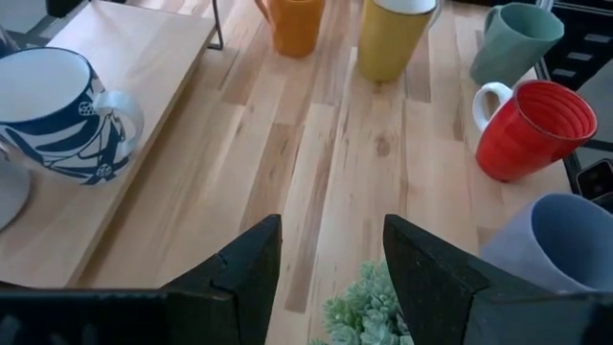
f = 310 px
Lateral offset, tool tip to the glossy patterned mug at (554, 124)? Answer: Right by 28.1 centimetres.
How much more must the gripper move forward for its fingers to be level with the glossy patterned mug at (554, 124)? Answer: About 26.8 centimetres.
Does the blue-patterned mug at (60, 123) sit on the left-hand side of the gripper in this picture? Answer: Yes.
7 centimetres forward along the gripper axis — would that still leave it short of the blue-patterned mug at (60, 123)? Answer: Yes.
